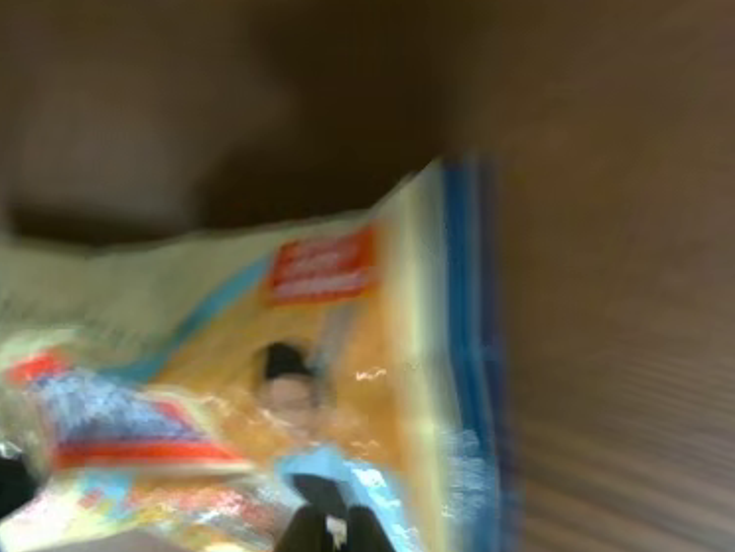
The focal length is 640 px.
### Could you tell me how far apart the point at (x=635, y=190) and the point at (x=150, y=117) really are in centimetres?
15.0 centimeters.

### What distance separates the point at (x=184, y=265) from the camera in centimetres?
19.3 centimeters.

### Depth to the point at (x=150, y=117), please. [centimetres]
21.1 centimeters.

